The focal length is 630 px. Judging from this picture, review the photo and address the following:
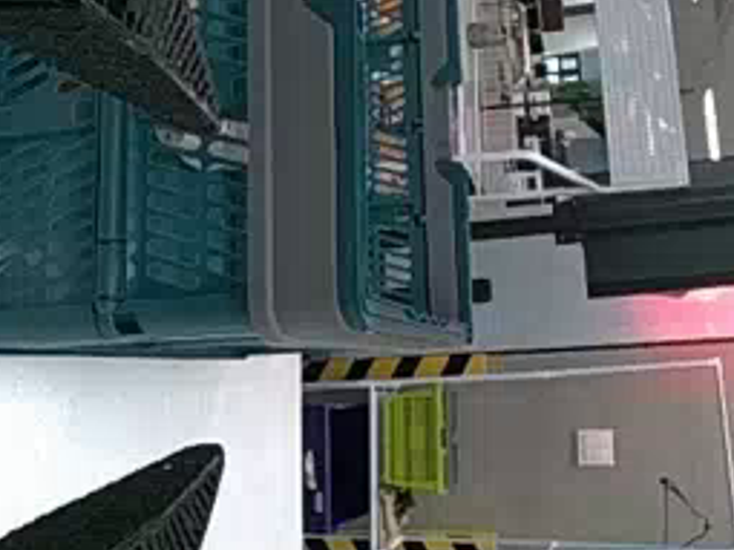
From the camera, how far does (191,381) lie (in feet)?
1.954

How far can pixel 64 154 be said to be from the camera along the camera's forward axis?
1.246 feet

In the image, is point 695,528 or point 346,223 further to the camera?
point 695,528

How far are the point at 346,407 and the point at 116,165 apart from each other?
185.8 centimetres

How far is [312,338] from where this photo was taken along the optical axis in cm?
33.4

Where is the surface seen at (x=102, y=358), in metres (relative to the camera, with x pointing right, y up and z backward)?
(-0.192, -0.062, -0.497)

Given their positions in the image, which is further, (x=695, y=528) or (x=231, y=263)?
(x=695, y=528)

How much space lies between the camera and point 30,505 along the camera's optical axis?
429mm

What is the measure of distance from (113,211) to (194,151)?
0.171 ft

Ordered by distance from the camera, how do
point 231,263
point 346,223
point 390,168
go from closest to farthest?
point 346,223
point 231,263
point 390,168

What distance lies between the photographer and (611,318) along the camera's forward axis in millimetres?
2180

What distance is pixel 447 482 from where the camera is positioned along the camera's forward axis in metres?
1.994

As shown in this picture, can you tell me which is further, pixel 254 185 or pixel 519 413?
pixel 519 413

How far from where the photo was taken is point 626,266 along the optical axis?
60.12 inches

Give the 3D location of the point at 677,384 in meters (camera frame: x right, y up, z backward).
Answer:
(1.083, -0.384, -2.036)

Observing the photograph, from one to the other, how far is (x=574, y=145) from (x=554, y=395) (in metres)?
6.850

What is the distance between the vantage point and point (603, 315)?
2.191 metres

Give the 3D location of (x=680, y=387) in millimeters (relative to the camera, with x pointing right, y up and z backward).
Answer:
(1091, -393, -2029)

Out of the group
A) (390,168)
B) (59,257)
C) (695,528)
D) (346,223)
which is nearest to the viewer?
(346,223)

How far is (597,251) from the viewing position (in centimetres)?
153.4

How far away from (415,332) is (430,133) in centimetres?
28.0

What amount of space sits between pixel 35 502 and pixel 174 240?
0.208 m

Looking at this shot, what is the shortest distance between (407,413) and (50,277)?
1.751 meters
